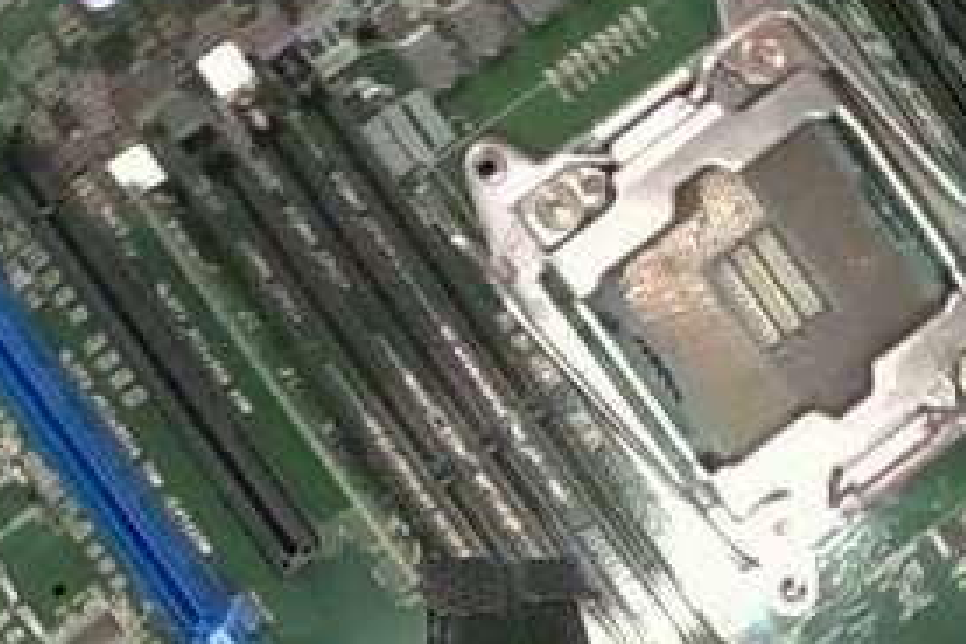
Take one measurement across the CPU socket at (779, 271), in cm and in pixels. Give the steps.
True span ~ 7.5 cm
Opposite edges: (611, 412), (925, 149)
Span in pixels = sqrt((925 - 611)**2 + (412 - 149)**2) = 410 px
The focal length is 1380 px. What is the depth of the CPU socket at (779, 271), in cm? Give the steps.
Depth = focal length * true span / span in pixels = 1380 * 7.5 / 410 = 25.2 cm
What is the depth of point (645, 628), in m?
0.25
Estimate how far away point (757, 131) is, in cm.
24.5
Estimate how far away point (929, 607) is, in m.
0.25
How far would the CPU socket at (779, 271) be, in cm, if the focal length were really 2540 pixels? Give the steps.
Depth = focal length * true span / span in pixels = 2540 * 7.5 / 410 = 46.5 cm
